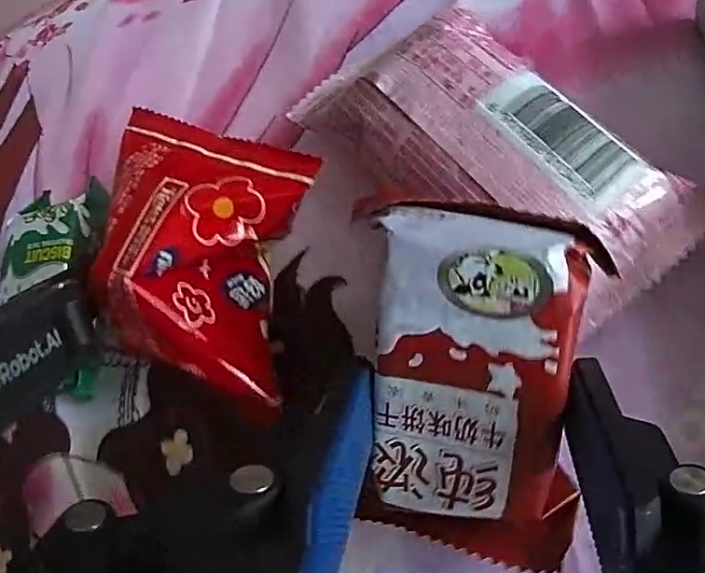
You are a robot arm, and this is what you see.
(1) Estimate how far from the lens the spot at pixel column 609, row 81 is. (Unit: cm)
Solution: 15.7 cm.
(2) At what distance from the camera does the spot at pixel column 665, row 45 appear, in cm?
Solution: 15.4 cm.
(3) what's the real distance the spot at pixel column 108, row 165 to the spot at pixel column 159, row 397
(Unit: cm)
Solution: 10.0 cm.
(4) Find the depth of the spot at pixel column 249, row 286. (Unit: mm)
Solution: 166 mm.
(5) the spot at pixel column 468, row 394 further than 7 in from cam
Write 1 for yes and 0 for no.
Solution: 0
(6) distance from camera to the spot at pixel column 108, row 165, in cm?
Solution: 21.8 cm.
